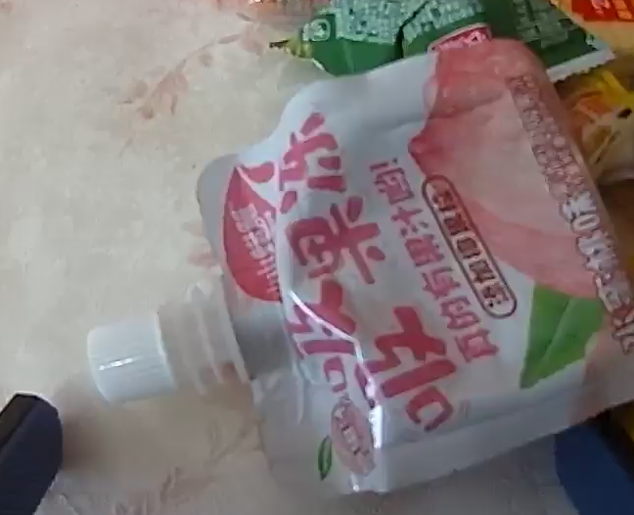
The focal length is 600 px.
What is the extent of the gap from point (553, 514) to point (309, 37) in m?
0.12

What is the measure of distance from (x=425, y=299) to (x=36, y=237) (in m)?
0.09

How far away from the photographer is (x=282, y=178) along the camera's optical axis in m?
0.10

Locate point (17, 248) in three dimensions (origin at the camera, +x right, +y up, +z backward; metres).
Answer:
(-0.071, 0.002, -0.130)

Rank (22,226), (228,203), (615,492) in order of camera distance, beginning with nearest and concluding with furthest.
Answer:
(615,492) → (228,203) → (22,226)

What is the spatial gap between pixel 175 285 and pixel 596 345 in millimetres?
85

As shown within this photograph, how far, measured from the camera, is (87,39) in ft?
0.54

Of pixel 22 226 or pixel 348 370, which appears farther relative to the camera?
pixel 22 226

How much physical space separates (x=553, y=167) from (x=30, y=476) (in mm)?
106

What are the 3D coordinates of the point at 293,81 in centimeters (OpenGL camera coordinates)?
(-0.6, 4.7, -15.5)

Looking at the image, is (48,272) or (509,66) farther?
(48,272)

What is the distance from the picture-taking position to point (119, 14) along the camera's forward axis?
0.17 m

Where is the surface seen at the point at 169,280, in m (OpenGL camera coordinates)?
(-0.032, -0.005, -0.128)

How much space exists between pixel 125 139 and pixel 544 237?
104 mm

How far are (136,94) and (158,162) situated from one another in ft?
0.08

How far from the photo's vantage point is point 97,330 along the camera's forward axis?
12.1cm

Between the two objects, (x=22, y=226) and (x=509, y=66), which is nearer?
(x=509, y=66)

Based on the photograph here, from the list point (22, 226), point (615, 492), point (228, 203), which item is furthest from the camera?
point (22, 226)

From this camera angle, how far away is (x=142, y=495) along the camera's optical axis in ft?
0.35

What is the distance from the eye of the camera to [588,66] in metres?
0.13

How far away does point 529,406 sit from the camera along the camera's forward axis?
8.7cm

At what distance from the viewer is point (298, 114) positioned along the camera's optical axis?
104mm

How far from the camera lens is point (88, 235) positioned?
132 millimetres
